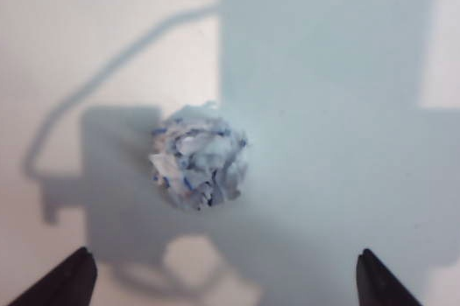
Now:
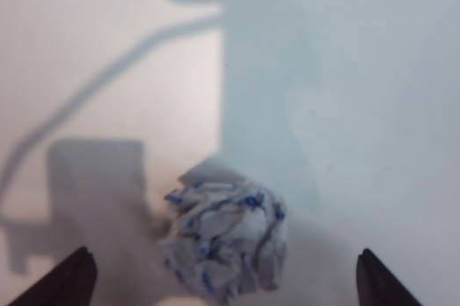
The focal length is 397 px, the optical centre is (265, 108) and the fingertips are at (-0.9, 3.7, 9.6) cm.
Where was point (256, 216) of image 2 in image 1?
[224, 141]
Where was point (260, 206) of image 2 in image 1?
[227, 136]
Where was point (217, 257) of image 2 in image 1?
[194, 167]
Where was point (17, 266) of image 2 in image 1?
[48, 216]
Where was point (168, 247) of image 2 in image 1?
[158, 159]
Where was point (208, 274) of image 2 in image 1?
[188, 178]
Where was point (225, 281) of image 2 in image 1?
[201, 183]
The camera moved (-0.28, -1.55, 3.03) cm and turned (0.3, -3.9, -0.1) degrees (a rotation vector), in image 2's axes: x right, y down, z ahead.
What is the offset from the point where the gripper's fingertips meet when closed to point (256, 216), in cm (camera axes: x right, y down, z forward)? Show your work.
Same point in image 1: (224, 141)
Lens distortion: small
With the camera's turn undone = (224, 141) rotated by (-0.3, 3.9, 0.1) degrees = (251, 143)
Parallax in y = 143 - 216 = -73 px
Pixels from centre = 143 - 108 = 35 px
Depth = (focal length * move down - pixels from centre * move ahead) / parallax = (397 * (-1.55) - 35 * 3.03) / (-73) = (-615.35 - 106.05) / (-73) = -721.4 / (-73) = 9.9 cm
Right of the camera = (x - centre x) * depth / focal length = (256 - 265) * 9.9 / 397 = -0.2 cm
Down from the camera = (y - centre y) * depth / focal length = (216 - 108) * 9.9 / 397 = 2.7 cm
From the fingertips = (right, down, depth) - fingertips = (-0.2, 2.7, 9.9) - (-0.9, 3.7, 9.6) = (0.7, -1.0, 0.3) cm
Would the fingertips close on that exact spot? maybe
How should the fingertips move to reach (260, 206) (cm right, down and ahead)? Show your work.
Same point in image 1: (227, 136)
Lens distortion: small
With the camera's turn undone = (227, 136) rotated by (-0.3, 3.9, 0.1) degrees = (254, 138)
Parallax in y = 138 - 206 = -68 px
Pixels from centre = 138 - 108 = 30 px
Depth = (focal length * move down - pixels from centre * move ahead) / parallax = (397 * (-1.55) - 30 * 3.03) / (-68) = (-615.35 - 90.9) / (-68) = -706.25 / (-68) = 10.4 cm
Right of the camera = (x - centre x) * depth / focal length = (260 - 265) * 10.4 / 397 = -0.1 cm
Down from the camera = (y - centre y) * depth / focal length = (206 - 108) * 10.4 / 397 = 2.6 cm
From the fingertips = (right, down, depth) - fingertips = (-0.1, 2.6, 10.4) - (-0.9, 3.7, 9.6) = (0.8, -1.1, 0.8) cm
Would the fingertips close on that exact spot? maybe
